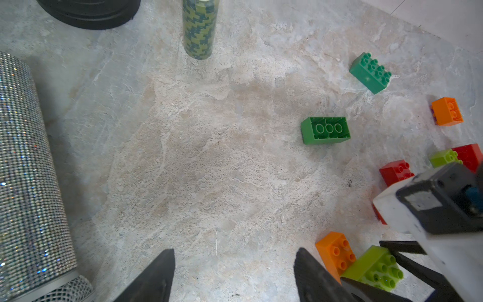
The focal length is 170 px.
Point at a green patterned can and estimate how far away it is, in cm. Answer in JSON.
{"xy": [200, 10], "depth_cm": 17.1}
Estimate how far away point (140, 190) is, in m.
0.176
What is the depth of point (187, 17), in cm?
18.2
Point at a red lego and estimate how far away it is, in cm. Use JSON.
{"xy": [395, 172], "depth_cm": 24.6}
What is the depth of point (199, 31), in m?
0.191
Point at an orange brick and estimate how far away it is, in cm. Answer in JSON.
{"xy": [337, 256], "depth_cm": 19.6}
